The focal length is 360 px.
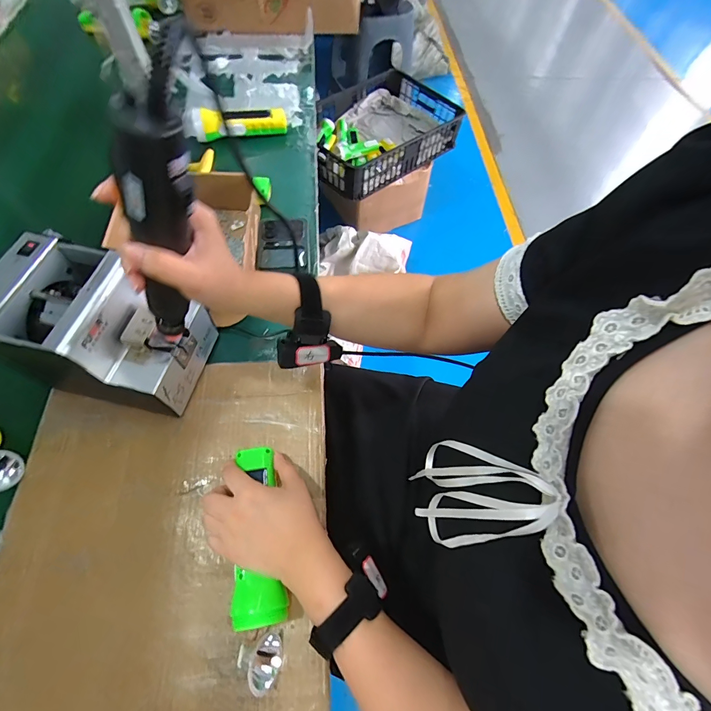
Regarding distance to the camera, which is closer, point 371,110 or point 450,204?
point 371,110

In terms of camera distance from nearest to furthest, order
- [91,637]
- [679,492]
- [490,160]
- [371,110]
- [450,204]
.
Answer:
[679,492] < [91,637] < [371,110] < [450,204] < [490,160]

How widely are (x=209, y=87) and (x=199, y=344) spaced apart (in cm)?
60.9

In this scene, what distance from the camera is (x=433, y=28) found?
2138 millimetres

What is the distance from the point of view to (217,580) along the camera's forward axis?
372mm

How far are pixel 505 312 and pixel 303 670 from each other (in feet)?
1.238

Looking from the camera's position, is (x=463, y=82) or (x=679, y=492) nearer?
(x=679, y=492)

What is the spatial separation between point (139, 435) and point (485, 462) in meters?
0.400

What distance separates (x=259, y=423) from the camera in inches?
17.76

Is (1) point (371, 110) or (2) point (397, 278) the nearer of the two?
(2) point (397, 278)

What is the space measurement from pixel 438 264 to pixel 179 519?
58.46 inches

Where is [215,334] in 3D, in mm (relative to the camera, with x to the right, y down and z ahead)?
(-184, -27, 479)

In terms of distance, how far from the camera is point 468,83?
6.926ft

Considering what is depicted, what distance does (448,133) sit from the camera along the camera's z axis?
135.0 centimetres

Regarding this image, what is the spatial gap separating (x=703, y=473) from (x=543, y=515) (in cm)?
7.2

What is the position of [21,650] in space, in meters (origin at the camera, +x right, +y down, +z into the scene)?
(-0.308, 0.272, 0.336)

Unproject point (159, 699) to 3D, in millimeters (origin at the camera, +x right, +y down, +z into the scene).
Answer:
(-176, 309, 327)

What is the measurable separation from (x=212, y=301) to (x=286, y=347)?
0.329ft

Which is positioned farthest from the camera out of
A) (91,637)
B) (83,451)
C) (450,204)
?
(450,204)

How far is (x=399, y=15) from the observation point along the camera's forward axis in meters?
1.508

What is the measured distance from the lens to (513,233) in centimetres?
167.3

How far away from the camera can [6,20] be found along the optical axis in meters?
0.855

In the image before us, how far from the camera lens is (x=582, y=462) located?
0.199 m
